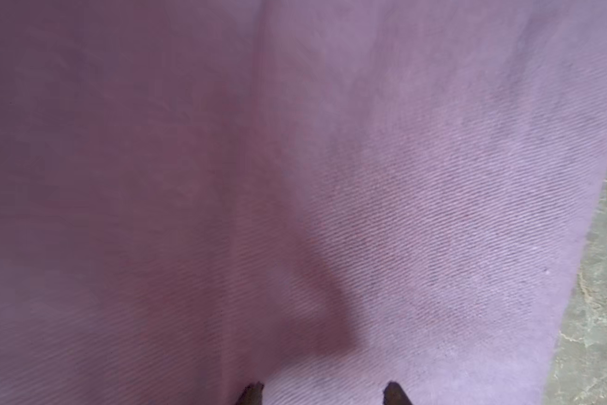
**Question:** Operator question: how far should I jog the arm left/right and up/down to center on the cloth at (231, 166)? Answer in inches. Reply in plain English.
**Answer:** Move 1.1 inches left and 2.4 inches up.

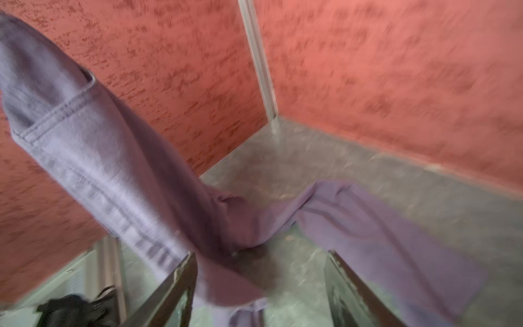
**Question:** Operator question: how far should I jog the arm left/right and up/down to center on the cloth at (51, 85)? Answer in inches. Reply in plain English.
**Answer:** Move 7.2 inches left and 2.8 inches up.

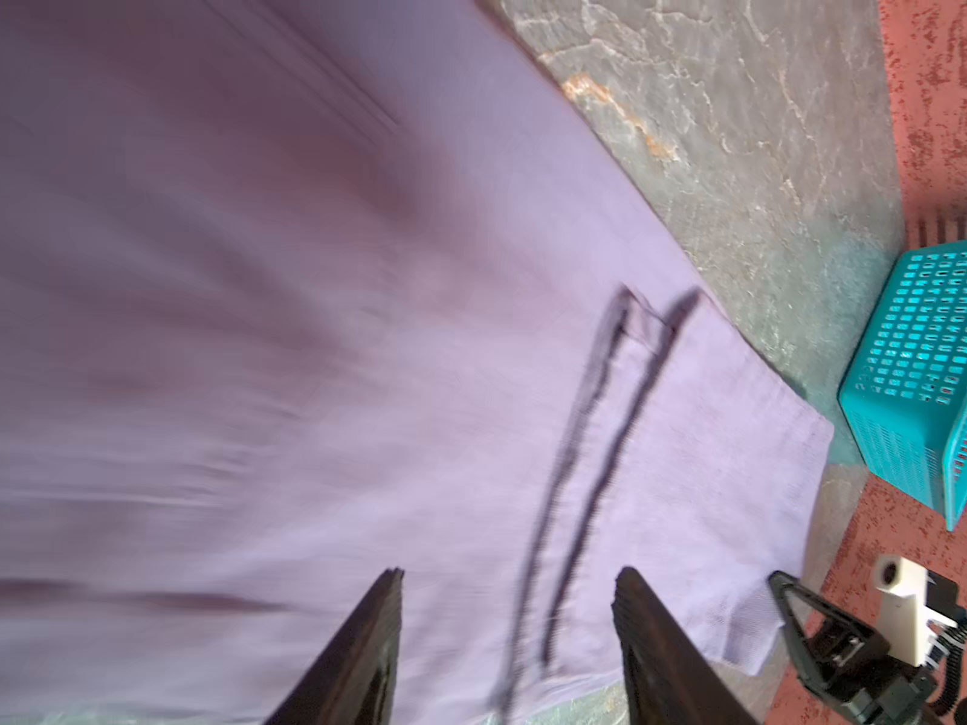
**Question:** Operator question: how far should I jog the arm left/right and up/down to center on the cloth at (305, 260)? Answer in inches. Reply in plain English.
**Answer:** Move 2.6 inches left and 2.2 inches up.

